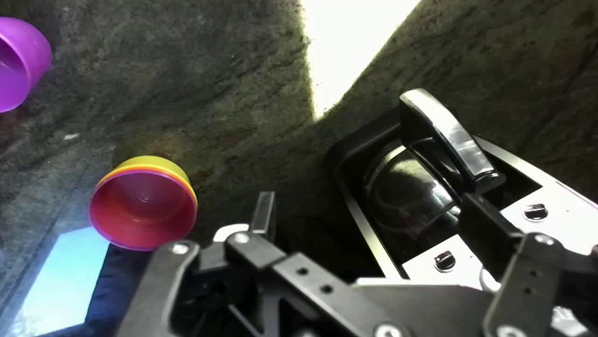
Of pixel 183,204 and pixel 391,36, pixel 391,36 is lower.
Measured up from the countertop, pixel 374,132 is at 0.021 metres.
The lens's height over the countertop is 0.420 metres.
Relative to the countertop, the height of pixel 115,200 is 0.025 metres.
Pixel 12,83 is 0.029 metres above the countertop.
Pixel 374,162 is 0.049 metres above the countertop.
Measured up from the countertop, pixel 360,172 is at 0.039 metres.
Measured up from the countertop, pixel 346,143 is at 0.015 metres.
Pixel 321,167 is 0.000 metres above the countertop.
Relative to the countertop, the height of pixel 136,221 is 0.031 metres.
